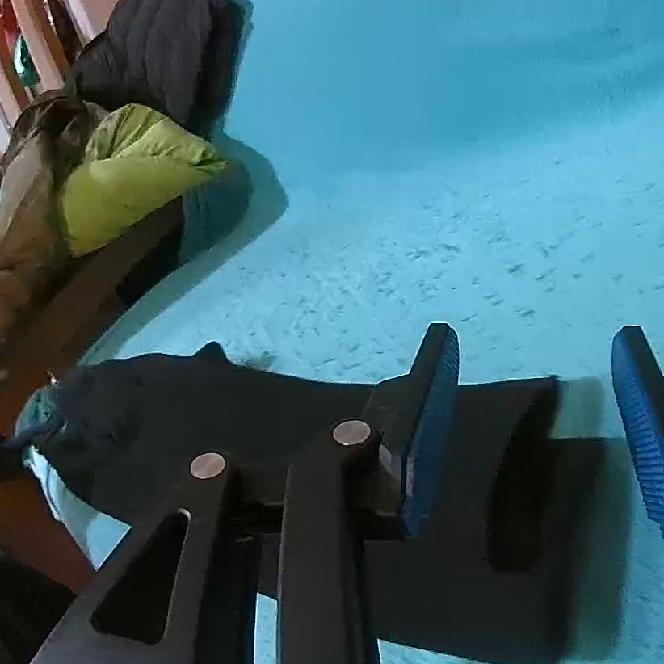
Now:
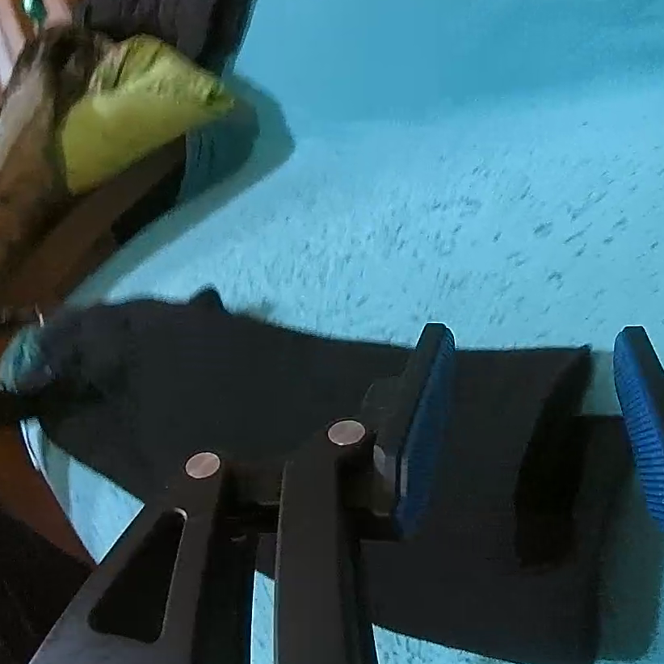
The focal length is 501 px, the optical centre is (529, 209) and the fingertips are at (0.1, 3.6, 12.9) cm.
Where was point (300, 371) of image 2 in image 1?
[298, 415]
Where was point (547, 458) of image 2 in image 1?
[519, 480]
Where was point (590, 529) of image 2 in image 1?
[555, 542]
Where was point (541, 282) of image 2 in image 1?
[516, 319]
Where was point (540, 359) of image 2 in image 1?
[514, 390]
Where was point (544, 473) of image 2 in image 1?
[516, 494]
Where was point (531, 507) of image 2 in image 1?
[505, 522]
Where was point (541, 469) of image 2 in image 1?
[514, 491]
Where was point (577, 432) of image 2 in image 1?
[547, 453]
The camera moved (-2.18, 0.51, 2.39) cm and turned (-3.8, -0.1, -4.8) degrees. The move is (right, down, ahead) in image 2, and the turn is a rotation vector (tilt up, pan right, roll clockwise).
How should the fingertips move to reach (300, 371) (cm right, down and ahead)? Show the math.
Match in image 1: (298, 415)
Lens distortion: too large to triangulate
Depth by eye: about 27.2 cm
Right of the camera: about -14.1 cm
Down from the camera: about 9.9 cm
From the fingertips = (right, down, depth) - fingertips = (-14.1, 9.9, 27.2) - (0.1, 3.6, 12.9) = (-14.2, 6.3, 14.3) cm
Between the fingers? no
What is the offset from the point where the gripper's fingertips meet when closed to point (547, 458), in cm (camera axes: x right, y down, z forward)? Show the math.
Match in image 1: (519, 480)
Lens distortion: too large to triangulate
Depth by eye: about 19.9 cm
Right of the camera: about 0.8 cm
Down from the camera: about 10.8 cm
From the fingertips = (right, down, depth) - fingertips = (0.8, 10.8, 19.9) - (0.1, 3.6, 12.9) = (0.7, 7.2, 7.0) cm
Between the fingers? no
